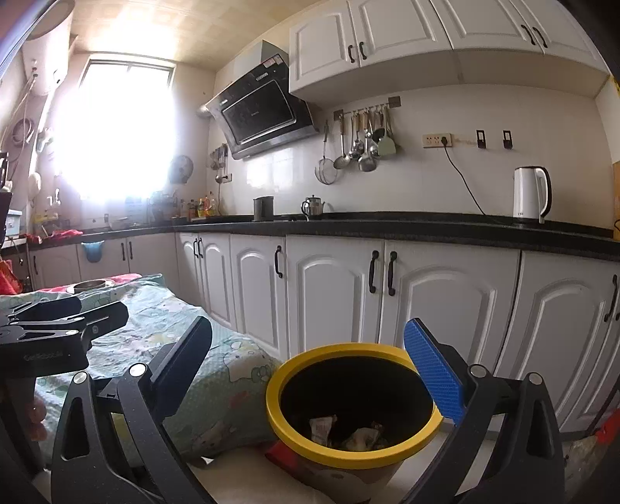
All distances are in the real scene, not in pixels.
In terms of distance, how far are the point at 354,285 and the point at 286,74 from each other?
127.2 centimetres

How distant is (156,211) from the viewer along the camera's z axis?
1.909 metres

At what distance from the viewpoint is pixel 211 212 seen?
6.609 ft

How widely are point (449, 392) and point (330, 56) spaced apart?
137.0 centimetres

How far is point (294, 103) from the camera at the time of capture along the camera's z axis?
49.84 inches

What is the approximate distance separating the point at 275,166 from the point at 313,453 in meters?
1.739

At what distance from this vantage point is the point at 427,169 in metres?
1.020

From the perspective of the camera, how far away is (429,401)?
0.291 metres

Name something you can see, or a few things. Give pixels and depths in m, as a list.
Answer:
- yellow-rimmed bin (351, 403): 0.419 m

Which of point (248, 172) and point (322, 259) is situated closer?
point (322, 259)

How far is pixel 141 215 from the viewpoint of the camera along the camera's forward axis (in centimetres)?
182.4

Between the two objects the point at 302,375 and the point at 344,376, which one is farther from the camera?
the point at 344,376

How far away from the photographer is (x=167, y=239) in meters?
1.618

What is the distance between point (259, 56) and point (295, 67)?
0.621 meters

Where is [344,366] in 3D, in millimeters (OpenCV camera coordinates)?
(70, 217, 420)

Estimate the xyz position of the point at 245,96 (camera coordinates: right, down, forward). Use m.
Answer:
(-0.450, -1.127, 1.388)

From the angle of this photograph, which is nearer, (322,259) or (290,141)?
(322,259)

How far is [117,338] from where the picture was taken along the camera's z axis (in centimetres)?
30.8
